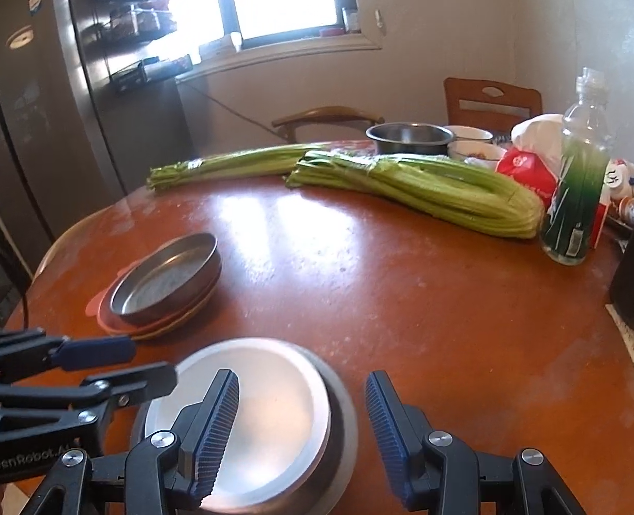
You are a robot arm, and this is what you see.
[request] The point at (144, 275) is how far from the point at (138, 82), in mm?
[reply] 878
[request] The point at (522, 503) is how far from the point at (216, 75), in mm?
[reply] 1571
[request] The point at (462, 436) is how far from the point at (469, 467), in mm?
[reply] 151
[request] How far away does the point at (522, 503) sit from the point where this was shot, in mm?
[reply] 45
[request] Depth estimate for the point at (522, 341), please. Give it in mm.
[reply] 231
